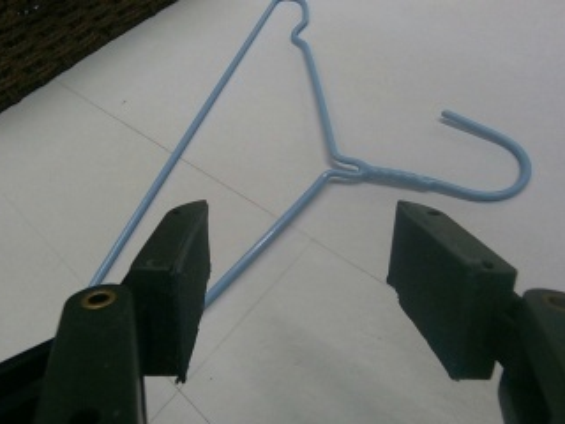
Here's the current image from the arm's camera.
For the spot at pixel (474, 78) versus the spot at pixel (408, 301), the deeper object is the spot at pixel (474, 78).
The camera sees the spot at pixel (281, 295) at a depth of 17.9 cm.
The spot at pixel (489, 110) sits 23.0 cm from the camera.
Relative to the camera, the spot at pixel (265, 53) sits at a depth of 30.1 cm.
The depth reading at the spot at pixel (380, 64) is 27.1 cm.
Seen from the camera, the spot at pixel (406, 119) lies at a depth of 23.6 cm.
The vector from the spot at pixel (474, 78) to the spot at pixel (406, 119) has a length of 5.6 cm.
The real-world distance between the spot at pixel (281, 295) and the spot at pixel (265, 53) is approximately 20.4 cm.
